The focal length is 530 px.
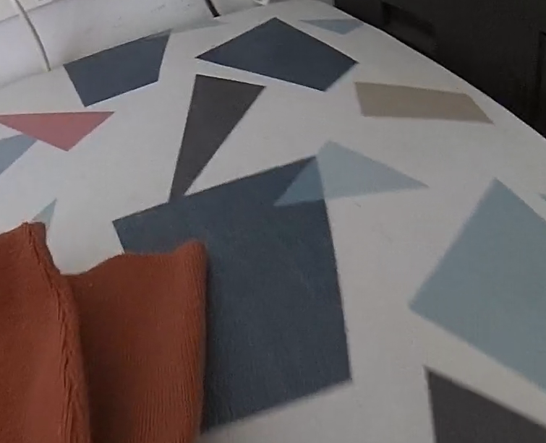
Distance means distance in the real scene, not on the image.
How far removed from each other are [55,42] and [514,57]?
0.401 m

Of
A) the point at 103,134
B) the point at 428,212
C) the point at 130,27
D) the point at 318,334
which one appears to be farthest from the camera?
the point at 130,27

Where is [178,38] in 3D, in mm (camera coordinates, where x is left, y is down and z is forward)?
(80, -173, 482)

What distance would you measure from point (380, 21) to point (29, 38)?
328 mm

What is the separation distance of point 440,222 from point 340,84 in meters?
0.156

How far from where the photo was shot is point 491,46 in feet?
1.159

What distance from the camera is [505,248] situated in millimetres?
241

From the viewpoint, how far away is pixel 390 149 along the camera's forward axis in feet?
1.010

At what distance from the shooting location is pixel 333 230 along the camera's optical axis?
0.259 m

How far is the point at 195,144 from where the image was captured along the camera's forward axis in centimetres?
33.3

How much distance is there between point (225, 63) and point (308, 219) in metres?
0.209

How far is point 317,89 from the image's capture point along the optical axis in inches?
14.70

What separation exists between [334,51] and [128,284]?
28.1 centimetres

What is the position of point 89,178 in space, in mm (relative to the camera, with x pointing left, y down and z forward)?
(111, -28, 317)

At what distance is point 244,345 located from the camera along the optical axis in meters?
0.211

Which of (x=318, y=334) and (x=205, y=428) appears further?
(x=318, y=334)

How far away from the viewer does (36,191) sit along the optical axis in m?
0.316

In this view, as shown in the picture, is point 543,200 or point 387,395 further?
point 543,200

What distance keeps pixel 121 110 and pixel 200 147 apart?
0.092 m

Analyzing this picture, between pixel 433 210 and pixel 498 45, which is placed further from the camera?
pixel 498 45

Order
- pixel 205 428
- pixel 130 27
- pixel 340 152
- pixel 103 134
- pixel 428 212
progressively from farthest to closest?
pixel 130 27 → pixel 103 134 → pixel 340 152 → pixel 428 212 → pixel 205 428

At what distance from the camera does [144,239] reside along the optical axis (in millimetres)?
267

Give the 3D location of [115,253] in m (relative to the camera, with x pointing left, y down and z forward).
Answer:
(0.078, 0.015, 0.261)
